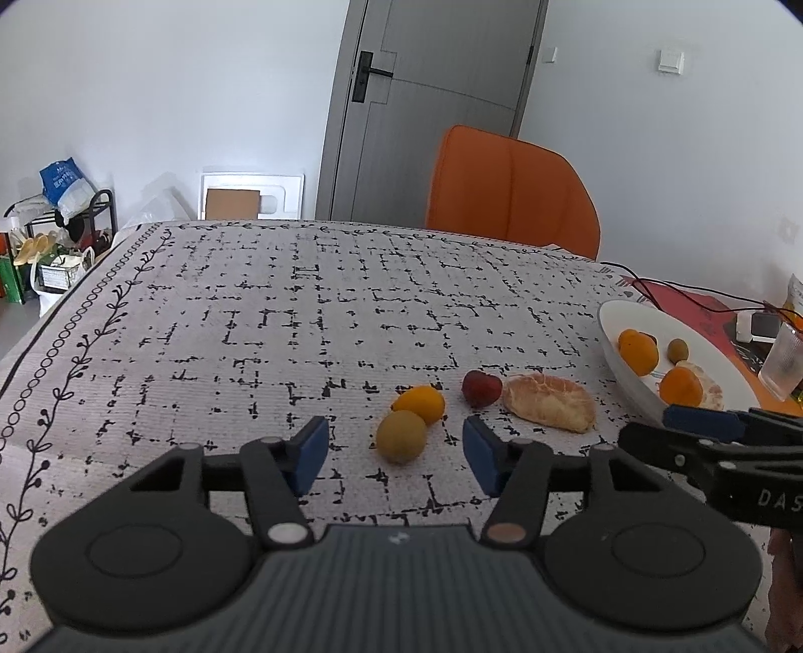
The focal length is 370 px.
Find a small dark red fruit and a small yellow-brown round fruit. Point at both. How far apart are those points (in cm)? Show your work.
Small dark red fruit: at (481, 389), depth ≈ 22.6 cm
Small yellow-brown round fruit: at (402, 431), depth ≈ 18.3 cm
Gap in the image plane ≈ 5.1 cm
Depth gap = 22.6 - 18.3 = 4.3 cm
Distance = √(gap in the image plane² + depth gap²) = √(5.1² + 4.3²) = 6.7 cm
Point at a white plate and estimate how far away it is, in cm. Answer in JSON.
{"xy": [617, 316], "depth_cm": 32.6}
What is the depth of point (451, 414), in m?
0.225
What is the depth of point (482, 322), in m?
0.315
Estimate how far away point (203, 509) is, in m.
0.060
